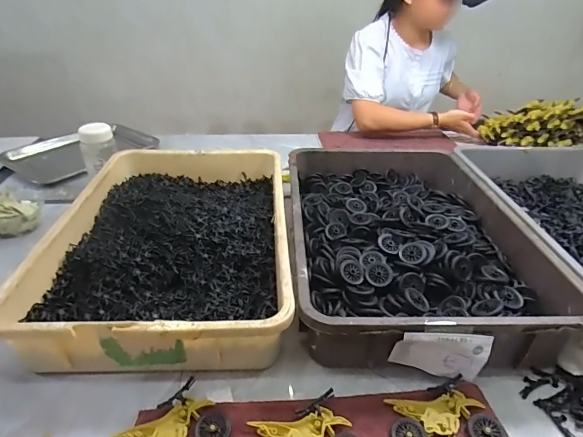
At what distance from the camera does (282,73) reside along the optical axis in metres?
2.50

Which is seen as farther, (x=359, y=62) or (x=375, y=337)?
(x=359, y=62)

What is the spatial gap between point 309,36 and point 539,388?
2.27 m

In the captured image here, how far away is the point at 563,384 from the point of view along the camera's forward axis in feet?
1.58

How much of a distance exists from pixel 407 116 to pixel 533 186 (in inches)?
15.20

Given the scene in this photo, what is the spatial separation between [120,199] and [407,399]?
0.57m

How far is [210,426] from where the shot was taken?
410mm

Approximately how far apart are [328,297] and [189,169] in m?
0.49

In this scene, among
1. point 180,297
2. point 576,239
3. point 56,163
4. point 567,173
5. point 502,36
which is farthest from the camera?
point 502,36

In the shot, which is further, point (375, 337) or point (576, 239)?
point (576, 239)

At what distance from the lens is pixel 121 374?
478mm

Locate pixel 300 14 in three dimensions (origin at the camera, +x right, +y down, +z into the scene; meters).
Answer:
(0.049, -1.215, 2.312)

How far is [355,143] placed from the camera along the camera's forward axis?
3.683ft

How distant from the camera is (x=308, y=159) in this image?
2.862 feet

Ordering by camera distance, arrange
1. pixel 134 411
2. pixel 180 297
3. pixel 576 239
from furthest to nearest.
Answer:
pixel 576 239 → pixel 180 297 → pixel 134 411

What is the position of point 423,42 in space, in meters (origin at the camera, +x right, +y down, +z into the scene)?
(0.402, -0.538, 1.198)

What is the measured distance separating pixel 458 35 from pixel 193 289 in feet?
7.92

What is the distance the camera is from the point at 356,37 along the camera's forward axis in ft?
3.78

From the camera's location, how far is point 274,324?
17.04 inches

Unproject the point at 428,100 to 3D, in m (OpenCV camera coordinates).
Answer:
(0.441, -0.381, 1.267)

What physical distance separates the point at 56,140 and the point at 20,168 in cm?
13.5

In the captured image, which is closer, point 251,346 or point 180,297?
point 251,346

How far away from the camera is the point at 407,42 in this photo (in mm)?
1177
